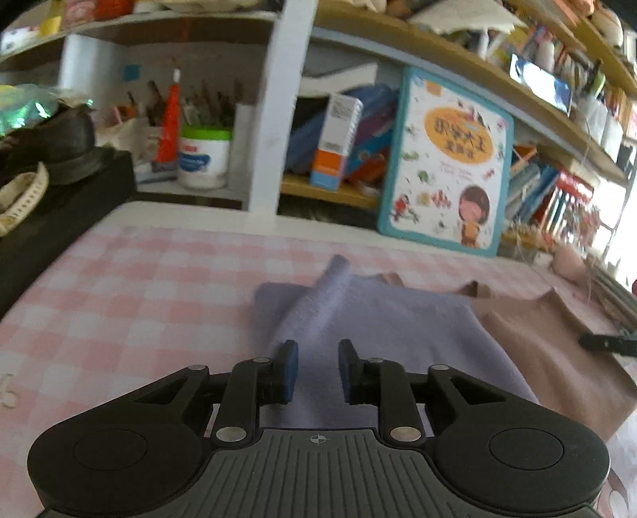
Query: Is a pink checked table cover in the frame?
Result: Yes.
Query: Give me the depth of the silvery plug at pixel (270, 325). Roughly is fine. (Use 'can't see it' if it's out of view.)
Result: can't see it
